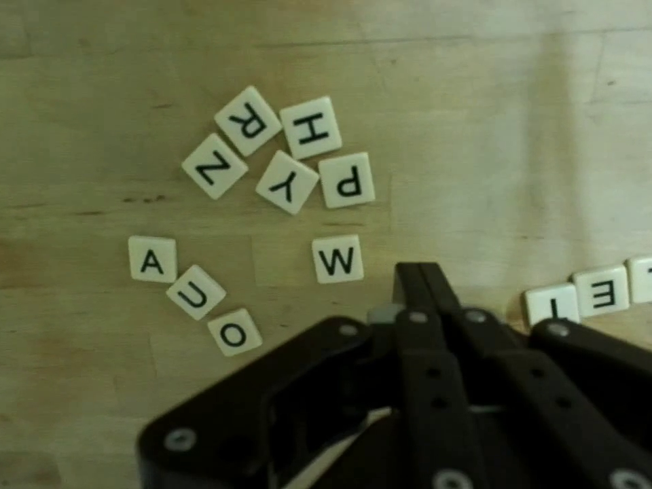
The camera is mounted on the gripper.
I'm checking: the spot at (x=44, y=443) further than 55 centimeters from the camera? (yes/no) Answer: no
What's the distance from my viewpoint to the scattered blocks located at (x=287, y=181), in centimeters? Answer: The camera is 18.7 centimeters from the scattered blocks located at (x=287, y=181).
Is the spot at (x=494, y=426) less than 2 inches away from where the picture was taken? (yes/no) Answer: no
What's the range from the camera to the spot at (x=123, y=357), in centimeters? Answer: 22.9 centimeters from the camera.
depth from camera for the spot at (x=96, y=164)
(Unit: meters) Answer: Somewhere near 0.195 meters.
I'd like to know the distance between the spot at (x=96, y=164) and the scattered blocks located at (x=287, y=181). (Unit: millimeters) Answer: About 76 millimeters apart.
